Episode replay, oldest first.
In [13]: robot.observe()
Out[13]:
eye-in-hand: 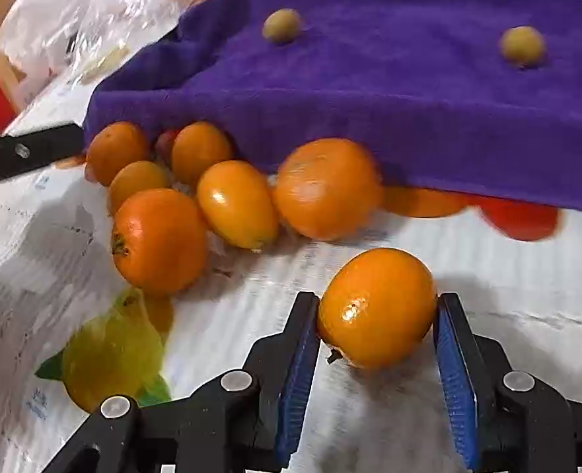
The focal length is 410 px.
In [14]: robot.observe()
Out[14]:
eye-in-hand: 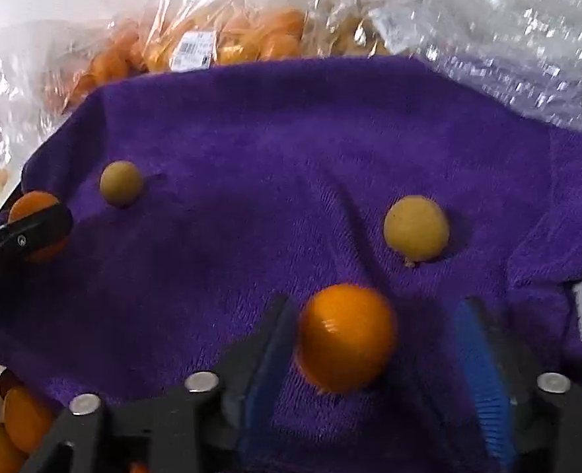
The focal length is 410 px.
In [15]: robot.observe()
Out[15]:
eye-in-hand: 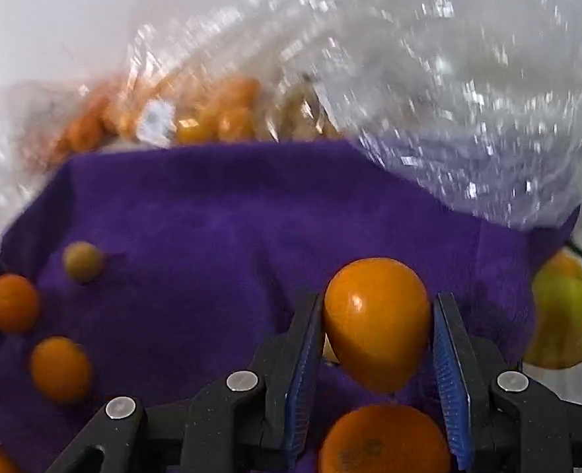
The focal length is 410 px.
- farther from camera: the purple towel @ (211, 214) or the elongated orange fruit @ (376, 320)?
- The purple towel.
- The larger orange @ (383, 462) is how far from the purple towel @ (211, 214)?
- 18.6 centimeters.
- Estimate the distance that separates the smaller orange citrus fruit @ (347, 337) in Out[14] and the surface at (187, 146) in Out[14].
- 18.3 centimeters.
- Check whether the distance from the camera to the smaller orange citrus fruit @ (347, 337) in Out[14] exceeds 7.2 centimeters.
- Yes.
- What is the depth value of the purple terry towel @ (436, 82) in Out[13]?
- 20.4 centimeters.
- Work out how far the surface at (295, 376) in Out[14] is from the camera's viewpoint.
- 14.3 centimeters.
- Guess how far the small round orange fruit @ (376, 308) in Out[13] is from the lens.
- 10.3 centimeters.
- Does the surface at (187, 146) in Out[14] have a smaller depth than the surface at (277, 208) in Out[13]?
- No.
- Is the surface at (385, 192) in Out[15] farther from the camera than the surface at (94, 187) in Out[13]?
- No.
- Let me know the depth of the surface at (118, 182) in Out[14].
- 22.1 centimeters.
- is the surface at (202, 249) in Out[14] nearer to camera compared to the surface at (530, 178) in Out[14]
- No.
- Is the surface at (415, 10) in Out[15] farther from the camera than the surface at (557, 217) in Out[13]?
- Yes.
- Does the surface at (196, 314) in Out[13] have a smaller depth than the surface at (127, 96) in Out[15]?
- Yes.
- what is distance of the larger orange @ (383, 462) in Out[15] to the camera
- 10.5 centimeters.
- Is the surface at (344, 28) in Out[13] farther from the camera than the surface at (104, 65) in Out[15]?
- No.
